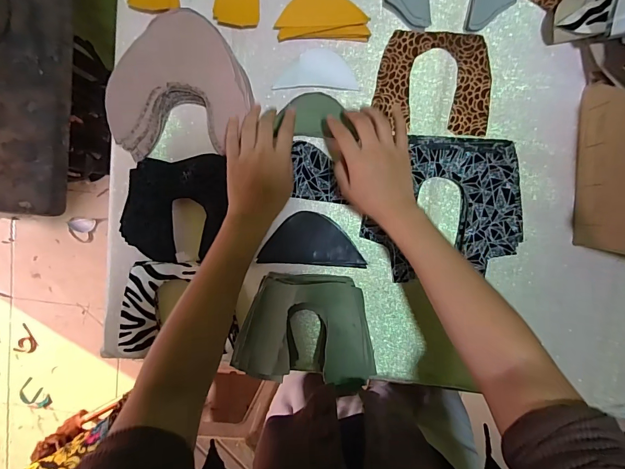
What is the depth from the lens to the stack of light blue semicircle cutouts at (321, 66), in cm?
47.2
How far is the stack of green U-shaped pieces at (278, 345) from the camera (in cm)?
49.2
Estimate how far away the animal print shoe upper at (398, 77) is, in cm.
47.3
